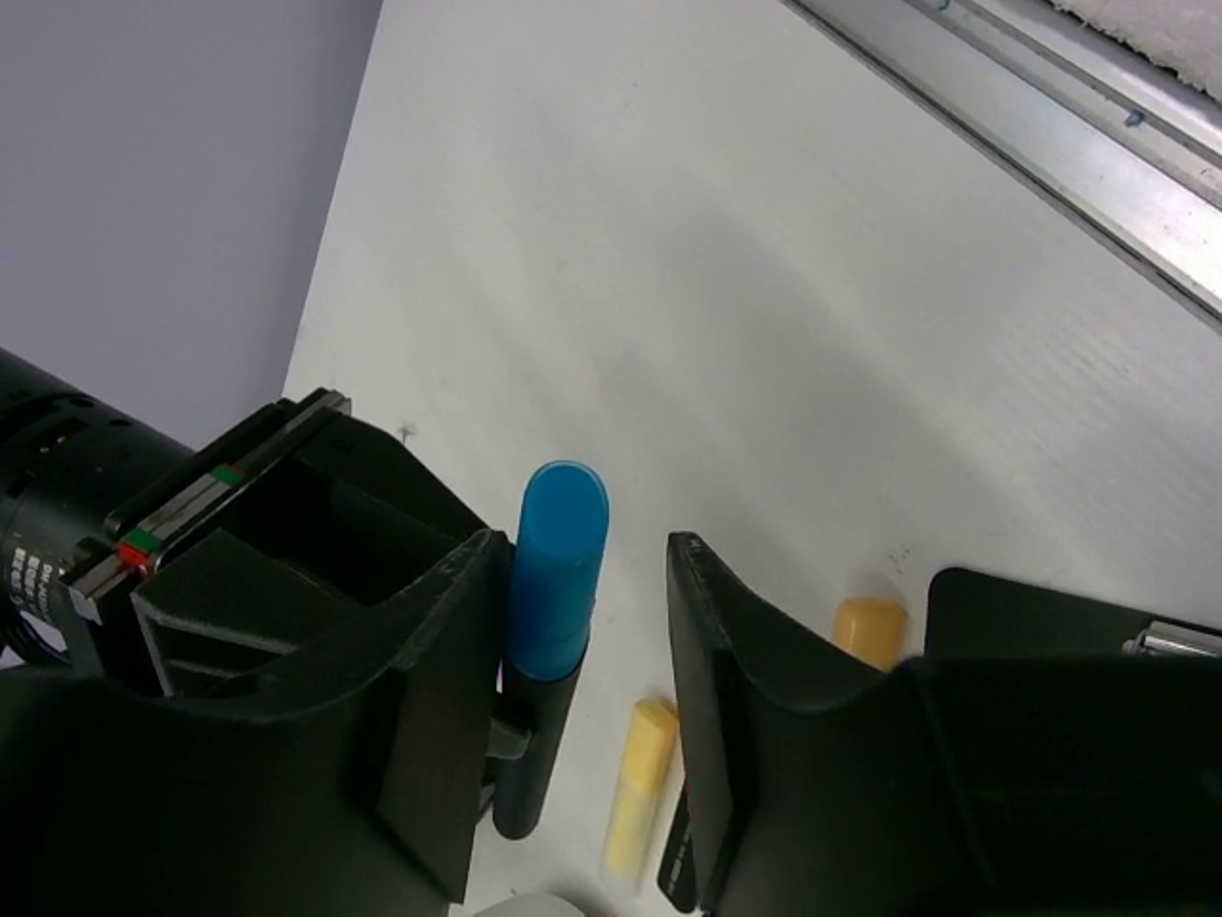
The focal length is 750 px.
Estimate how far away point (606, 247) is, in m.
0.37
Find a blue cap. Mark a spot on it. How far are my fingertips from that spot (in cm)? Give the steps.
Where the fingertips would meet: pixel (586, 550), depth ≈ 14.9 cm
Blue cap: pixel (566, 514), depth ≈ 12.9 cm
Ahead = object depth - fingertip depth = 12.9 - 14.9 = -2.0 cm
Right of the fingertips ≈ -0.3 cm
Down from the fingertips ≈ -0.8 cm
Total distance = √(ahead² + right² + down²) = √((-2.0)² + (-0.3)² + (-0.8)²) = 2.2 cm
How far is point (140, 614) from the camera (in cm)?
14.1
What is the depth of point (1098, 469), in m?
0.21
